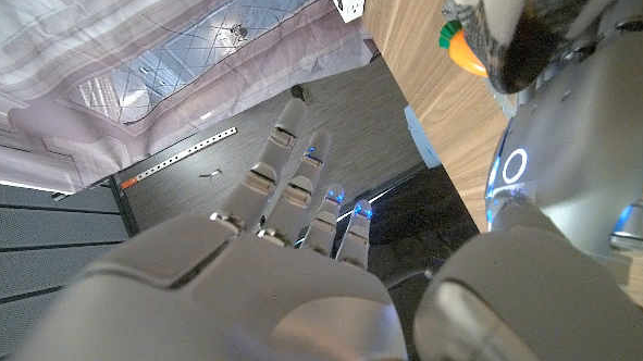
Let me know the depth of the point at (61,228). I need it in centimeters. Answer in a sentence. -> The depth at the point at (61,228) is 123.5 centimetres.
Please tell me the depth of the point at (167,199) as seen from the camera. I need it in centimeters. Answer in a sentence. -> The point at (167,199) has a depth from the camera of 158.9 centimetres.
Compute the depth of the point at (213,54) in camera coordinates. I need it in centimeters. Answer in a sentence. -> The estimated depth of the point at (213,54) from the camera is 55.5 centimetres.
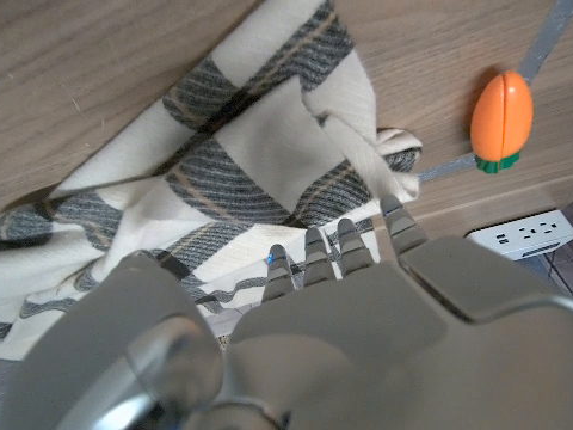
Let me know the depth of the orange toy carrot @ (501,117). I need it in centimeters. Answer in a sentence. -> The depth at the orange toy carrot @ (501,117) is 19.2 centimetres.
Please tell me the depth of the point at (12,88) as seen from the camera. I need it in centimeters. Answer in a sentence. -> The point at (12,88) has a depth from the camera of 14.3 centimetres.
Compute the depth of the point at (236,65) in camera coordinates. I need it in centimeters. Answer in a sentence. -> The estimated depth of the point at (236,65) from the camera is 15.1 centimetres.
